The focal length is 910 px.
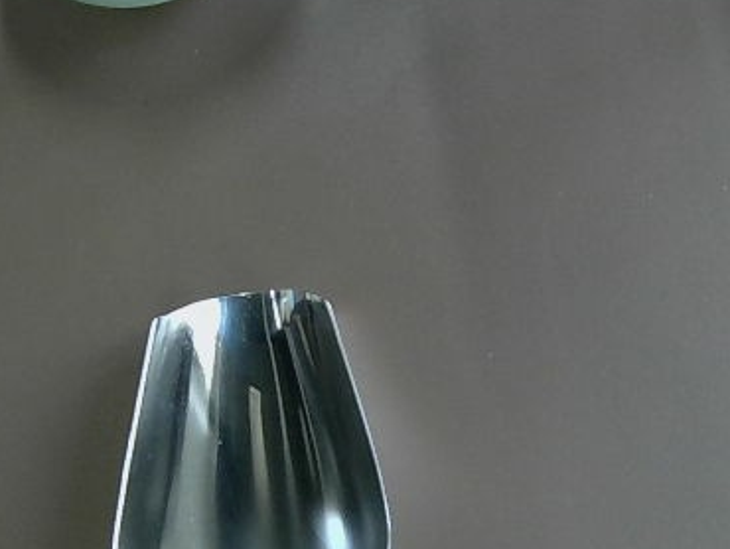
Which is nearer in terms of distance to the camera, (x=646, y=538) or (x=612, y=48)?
(x=646, y=538)

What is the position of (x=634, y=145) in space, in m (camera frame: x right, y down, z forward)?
(0.104, -0.050, 0.358)

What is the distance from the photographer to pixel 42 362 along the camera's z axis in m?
0.37

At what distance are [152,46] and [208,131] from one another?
1.81 inches

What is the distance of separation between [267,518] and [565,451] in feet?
0.37

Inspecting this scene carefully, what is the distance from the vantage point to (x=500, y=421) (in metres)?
0.34

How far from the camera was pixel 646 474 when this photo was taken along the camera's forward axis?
1.091 ft

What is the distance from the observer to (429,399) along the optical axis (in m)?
0.35

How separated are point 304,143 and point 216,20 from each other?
0.07 metres

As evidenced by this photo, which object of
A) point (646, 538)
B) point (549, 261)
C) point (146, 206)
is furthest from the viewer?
point (146, 206)

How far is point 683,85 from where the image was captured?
361 millimetres

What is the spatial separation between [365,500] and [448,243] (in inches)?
4.13

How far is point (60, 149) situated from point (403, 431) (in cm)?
18.7

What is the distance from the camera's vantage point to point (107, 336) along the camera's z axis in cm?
36.8

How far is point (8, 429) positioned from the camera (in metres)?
0.36

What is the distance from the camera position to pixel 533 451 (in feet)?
1.11

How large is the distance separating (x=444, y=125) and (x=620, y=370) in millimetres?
118

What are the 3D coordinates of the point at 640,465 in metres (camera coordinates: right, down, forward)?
(0.101, 0.070, 0.334)

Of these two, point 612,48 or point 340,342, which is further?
point 612,48

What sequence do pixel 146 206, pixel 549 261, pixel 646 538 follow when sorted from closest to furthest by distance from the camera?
pixel 646 538 → pixel 549 261 → pixel 146 206

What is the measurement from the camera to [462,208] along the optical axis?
0.36 m

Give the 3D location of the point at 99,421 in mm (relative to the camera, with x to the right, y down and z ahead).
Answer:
(-106, 59, 361)
